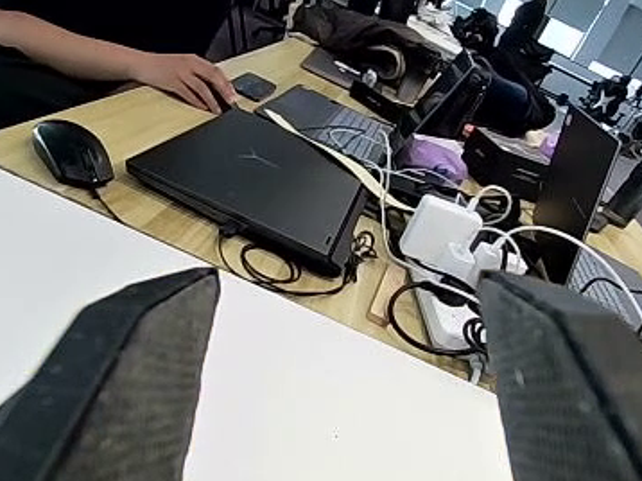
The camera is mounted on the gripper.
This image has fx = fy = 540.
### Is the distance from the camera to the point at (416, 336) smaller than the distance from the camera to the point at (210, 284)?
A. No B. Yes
A

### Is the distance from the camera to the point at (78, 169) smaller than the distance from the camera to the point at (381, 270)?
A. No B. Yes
B

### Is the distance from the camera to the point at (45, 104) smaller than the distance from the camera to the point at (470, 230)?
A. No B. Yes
A

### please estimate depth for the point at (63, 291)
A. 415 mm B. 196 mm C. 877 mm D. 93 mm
A

